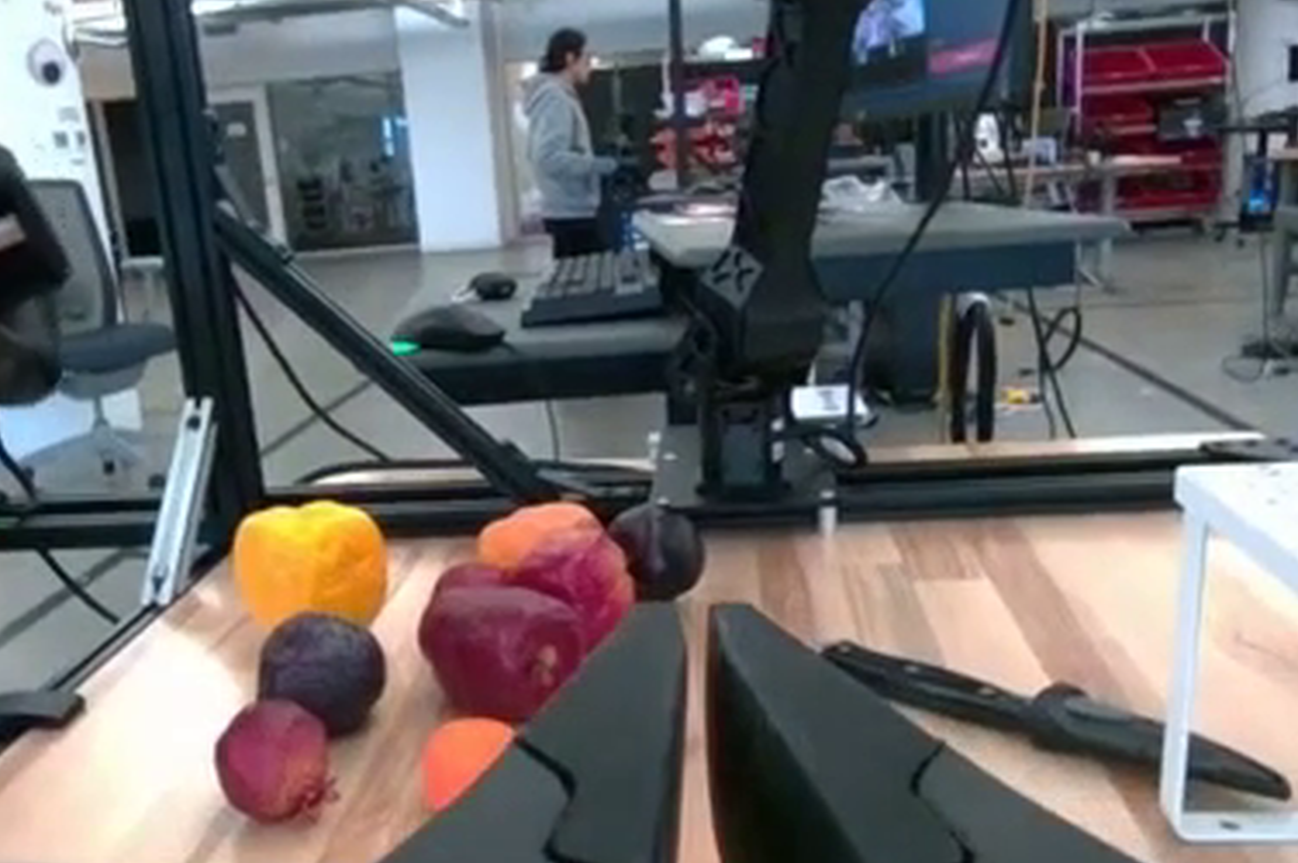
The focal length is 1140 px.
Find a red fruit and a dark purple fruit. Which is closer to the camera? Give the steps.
Red fruit: pixel (277, 781), depth ≈ 44.3 cm
Dark purple fruit: pixel (322, 661), depth ≈ 50.6 cm
Compare the depths: 44.3 < 50.6
Answer: red fruit
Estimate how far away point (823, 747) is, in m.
0.08
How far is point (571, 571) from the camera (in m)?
0.58
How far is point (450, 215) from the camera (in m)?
4.64
